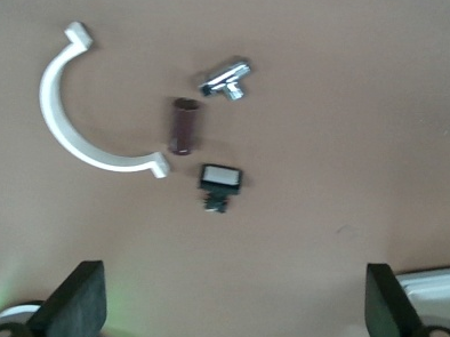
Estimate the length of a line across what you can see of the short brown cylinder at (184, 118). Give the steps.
Actual size ≈ 6.6 cm
Opposite edges: (181, 155), (186, 98)
Apparent size = √((186 − 181)² + (155 − 98)²) = 57 px
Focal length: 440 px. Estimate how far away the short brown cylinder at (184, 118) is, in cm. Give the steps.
Depth = focal length × actual size / apparent size = 440 × 6.6 / 57 = 50.9 cm
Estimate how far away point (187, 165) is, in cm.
54.9
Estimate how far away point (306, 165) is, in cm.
54.7
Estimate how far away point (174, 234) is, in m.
0.599
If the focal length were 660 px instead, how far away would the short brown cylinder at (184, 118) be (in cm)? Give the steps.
Depth = focal length × actual size / apparent size = 660 × 6.6 / 57 = 76.4 cm
